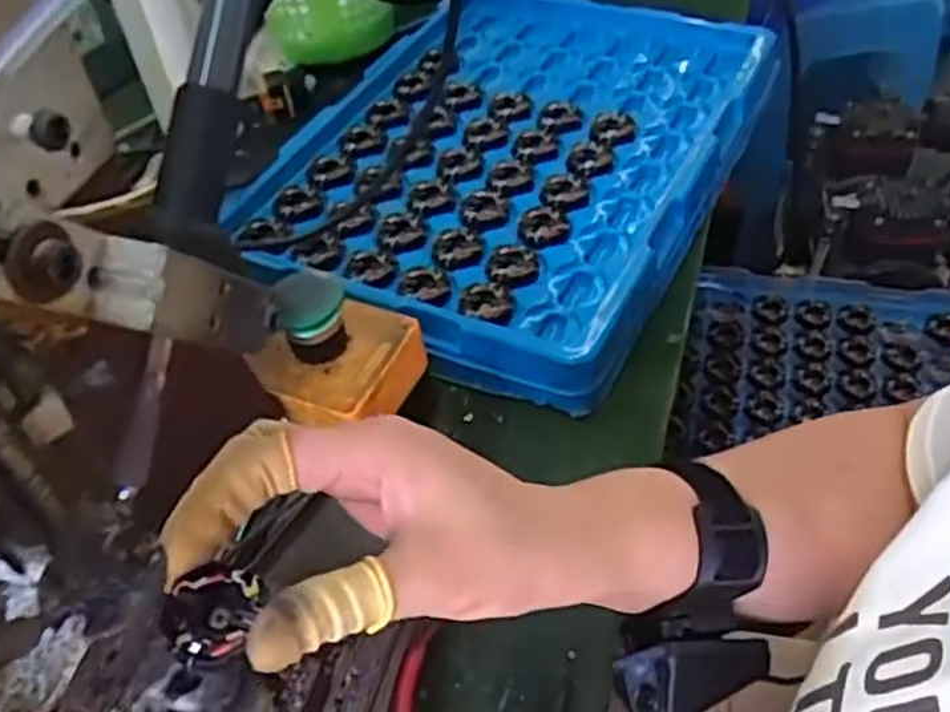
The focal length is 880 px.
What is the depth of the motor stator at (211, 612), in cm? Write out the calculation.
Endpoints: (161, 607), (261, 607)
Real size ~ 2.9 cm
Size in the image = 261 - 161 = 100 px
Depth = focal length * real size / size in the image = 880 * 2.9 / 100 = 25.5 cm
